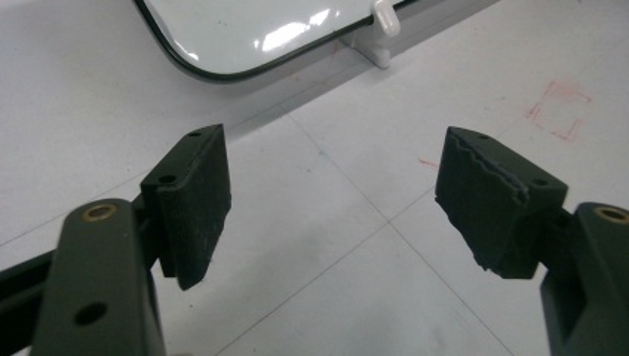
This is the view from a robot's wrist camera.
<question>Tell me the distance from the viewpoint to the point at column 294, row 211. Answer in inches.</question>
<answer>6.0</answer>
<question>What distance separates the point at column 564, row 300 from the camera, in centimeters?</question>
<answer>6.8</answer>
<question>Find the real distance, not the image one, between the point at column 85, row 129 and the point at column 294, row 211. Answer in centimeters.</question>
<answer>12.6</answer>
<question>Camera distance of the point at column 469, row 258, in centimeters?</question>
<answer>14.3</answer>
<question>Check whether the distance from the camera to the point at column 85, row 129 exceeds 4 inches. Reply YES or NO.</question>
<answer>YES</answer>
